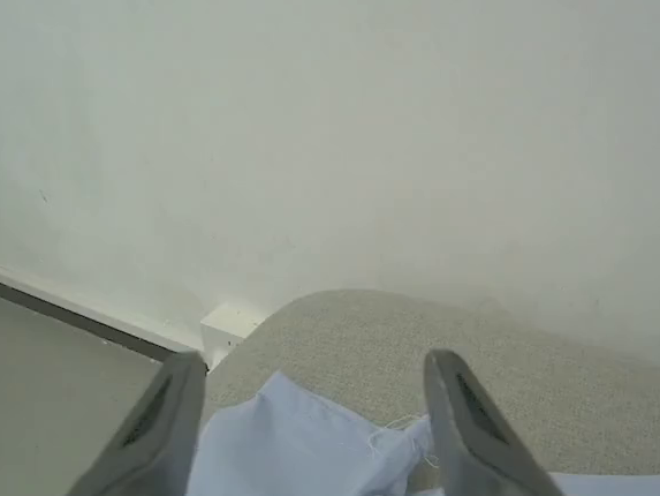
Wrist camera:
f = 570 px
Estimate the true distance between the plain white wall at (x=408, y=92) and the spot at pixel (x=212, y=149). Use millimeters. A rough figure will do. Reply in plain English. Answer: The distance separating the plain white wall at (x=408, y=92) and the spot at pixel (x=212, y=149) is roughly 247 millimetres.
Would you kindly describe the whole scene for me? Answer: Two dark gripper fingers reach in from the bottom of the view, with light blue fabric between them and some loose threads on it. The fabric lies on a grey-beige textured surface with a rounded edge. Behind it is a plain pale wall, with a small white block-like object near its base and a dark strip running along the lower left.
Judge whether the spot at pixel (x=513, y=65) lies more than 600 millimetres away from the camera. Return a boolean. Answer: false
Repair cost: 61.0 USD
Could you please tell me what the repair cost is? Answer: 61.0 USD
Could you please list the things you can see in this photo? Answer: A pale wall, a grey-beige rounded textured surface, light blue fabric with loose threads, a small white block-like object, and two dark gripper fingers.
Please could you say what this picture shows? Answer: The picture shows a gripper's two fingers around light blue fabric on a grey-beige textured surface in front of a pale wall.
